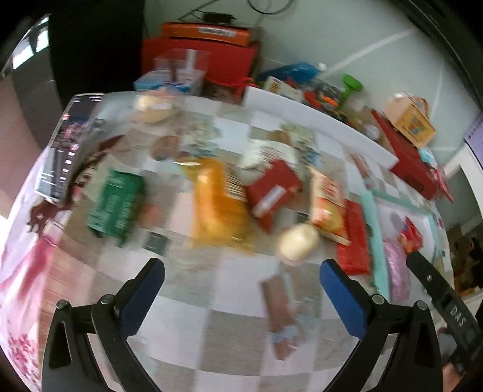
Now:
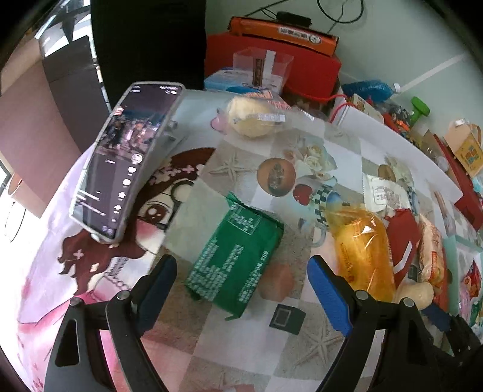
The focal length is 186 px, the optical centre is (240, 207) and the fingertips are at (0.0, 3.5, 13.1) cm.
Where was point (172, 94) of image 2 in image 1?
[96, 101]
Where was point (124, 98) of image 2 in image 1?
[70, 107]
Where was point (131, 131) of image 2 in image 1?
[70, 130]
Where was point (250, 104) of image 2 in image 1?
[146, 100]
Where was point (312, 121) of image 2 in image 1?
[207, 104]
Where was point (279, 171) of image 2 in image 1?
[166, 144]
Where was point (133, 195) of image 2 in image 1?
[73, 170]
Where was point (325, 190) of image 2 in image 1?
[203, 153]
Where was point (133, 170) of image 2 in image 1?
[72, 154]
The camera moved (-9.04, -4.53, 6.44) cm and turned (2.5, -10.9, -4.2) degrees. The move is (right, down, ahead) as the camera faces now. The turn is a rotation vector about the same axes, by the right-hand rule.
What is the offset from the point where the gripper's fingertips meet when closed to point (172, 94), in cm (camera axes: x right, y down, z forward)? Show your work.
Match in image 1: (96, 101)
Lens distortion: too large to triangulate
Estimated depth ≈ 14.8 cm
Right of the camera ≈ -6.6 cm
Down from the camera ≈ -11.0 cm
Offset = (right, down, depth) − fingertips = (-6.6, -11.0, 14.8) − (0.0, 3.5, 13.1) = (-6.6, -14.5, 1.7) cm
Between the fingers? no
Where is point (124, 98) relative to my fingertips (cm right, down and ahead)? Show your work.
Match in image 1: (70, 107)
Lens distortion: too large to triangulate
Estimated depth ≈ 14.8 cm
Right of the camera ≈ -12.8 cm
Down from the camera ≈ -12.0 cm
Offset = (right, down, depth) − fingertips = (-12.8, -12.0, 14.8) − (0.0, 3.5, 13.1) = (-12.8, -15.5, 1.7) cm
Between the fingers? no
